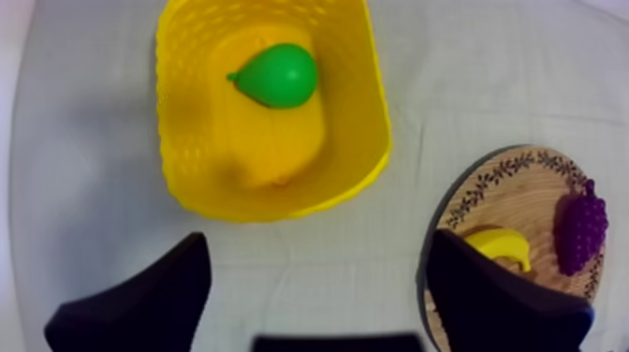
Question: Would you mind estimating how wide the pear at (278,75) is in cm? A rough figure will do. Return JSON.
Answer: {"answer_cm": 7}

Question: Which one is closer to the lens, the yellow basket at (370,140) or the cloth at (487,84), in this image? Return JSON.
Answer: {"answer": "yellow basket"}

